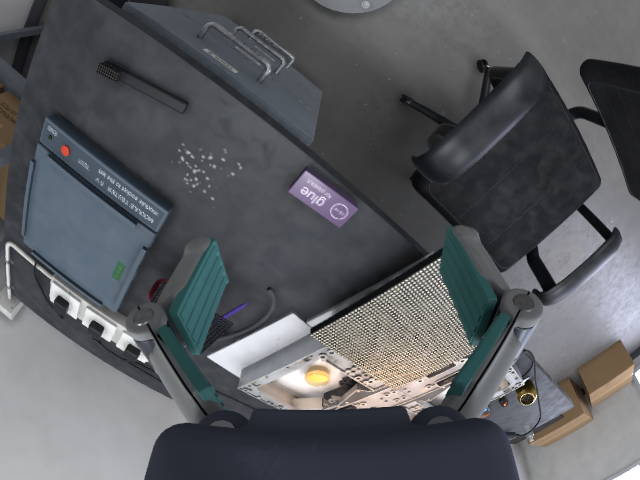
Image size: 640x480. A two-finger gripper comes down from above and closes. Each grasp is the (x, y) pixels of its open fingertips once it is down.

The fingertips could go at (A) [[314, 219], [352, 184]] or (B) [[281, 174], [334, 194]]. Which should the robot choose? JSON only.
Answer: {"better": "A", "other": "finger_hits_object"}

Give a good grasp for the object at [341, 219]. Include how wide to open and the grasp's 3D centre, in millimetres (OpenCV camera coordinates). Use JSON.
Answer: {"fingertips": [[309, 210], [338, 179]], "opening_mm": 63, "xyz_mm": [5, -62, 440]}

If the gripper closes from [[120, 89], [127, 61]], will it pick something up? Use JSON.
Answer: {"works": true}

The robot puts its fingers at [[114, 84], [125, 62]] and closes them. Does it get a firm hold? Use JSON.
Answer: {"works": true}

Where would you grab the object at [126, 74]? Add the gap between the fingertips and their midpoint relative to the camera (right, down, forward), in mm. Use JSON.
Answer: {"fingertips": [[138, 97], [148, 71]], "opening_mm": 40, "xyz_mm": [-236, -208, 351]}

